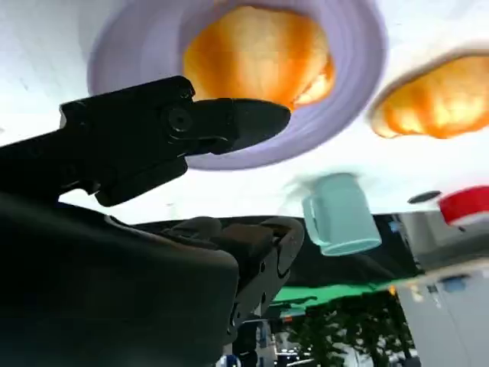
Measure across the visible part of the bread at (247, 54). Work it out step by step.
Actual size: about 9.2 cm
Endpoints: (188, 46), (333, 68)
Size in pixels = sqrt((333 - 188)^2 + (68 - 46)^2) = 147 px
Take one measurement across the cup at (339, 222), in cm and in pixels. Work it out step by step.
Actual size: about 12.1 cm
Endpoints: (324, 175), (350, 254)
Size in pixels = sqrt((350 - 324)^2 + (254 - 175)^2) = 83 px
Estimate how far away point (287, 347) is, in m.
3.730
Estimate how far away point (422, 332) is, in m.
1.819
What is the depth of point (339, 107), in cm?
25.0
